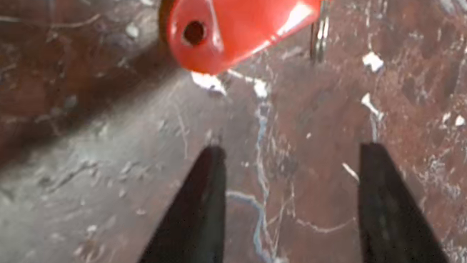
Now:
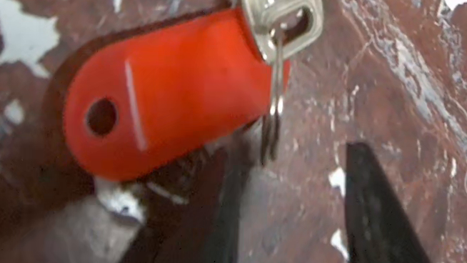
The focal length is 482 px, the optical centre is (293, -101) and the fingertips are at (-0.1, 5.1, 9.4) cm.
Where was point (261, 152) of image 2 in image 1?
[310, 47]
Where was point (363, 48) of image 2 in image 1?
out of view
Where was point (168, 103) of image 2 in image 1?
[240, 20]
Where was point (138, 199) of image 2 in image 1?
[221, 81]
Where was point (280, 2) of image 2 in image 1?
out of view
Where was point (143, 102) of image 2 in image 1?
[222, 22]
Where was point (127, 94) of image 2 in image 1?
[210, 17]
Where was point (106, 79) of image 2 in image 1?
[195, 7]
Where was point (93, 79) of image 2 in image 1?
[185, 7]
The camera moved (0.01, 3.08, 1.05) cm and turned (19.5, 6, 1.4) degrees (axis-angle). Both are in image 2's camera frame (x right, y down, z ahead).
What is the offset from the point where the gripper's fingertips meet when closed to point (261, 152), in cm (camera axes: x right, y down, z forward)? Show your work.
In image 1: (310, 47)
Lens distortion: small
Without the rotation = (310, 47) rotated by (-19.5, -6, -1.4) degrees = (264, 257)
Disparity in y = 257 - 152 = 105 px
Pixels from centre = 257 - (-101) = 358 px
Depth = (focal length × move down - pixels from centre × move ahead) / disparity = (482 × 3.08 - 358 × 1.05) / 105 = (1484.56 - 375.9) / 105 = 1108.66 / 105 = 10.6 cm
Right of the camera ≈ -0.7 cm
Down from the camera ≈ 5.1 cm
From the fingertips = (right, down, depth) - fingertips = (-0.7, 5.1, 10.6) - (-0.1, 5.1, 9.4) = (-0.6, 0.0, 1.2) cm
Between the fingers? maybe
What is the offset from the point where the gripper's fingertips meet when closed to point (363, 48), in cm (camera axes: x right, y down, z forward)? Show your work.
In image 1: out of view, so can't triangulate
Depth ≈ 13.1 cm
Right of the camera ≈ 1.9 cm
Down from the camera ≈ 3.8 cm
From the fingertips = (right, down, depth) - fingertips = (1.9, 3.8, 13.1) - (-0.1, 5.1, 9.4) = (2.0, -1.3, 3.7) cm
Between the fingers? no
